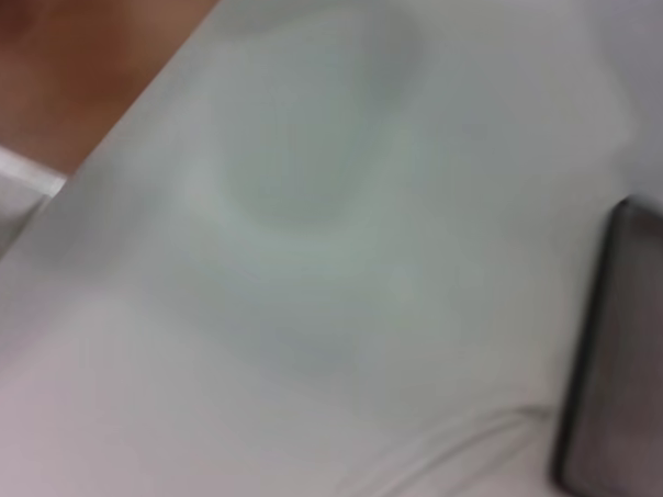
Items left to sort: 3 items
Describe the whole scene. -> A pale, greyish-white surface with soft shadows fills most of the blurry view. A dark object with a rounded corner is partly visible on the right, with thin curved lines near it. A brown area and a bit of something white show at the upper left.
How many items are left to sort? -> There are 3 items left to sort.
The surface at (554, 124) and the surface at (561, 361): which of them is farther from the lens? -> surface at (554, 124)
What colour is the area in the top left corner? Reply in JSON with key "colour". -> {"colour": "brown"}
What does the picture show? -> It is a blurry close view of a pale surface with a dark, rounded-corner object at the right edge.
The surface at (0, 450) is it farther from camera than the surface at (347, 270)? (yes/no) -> no
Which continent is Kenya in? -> Kenya is in Africa.
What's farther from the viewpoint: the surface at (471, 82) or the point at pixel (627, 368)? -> surface at (471, 82)
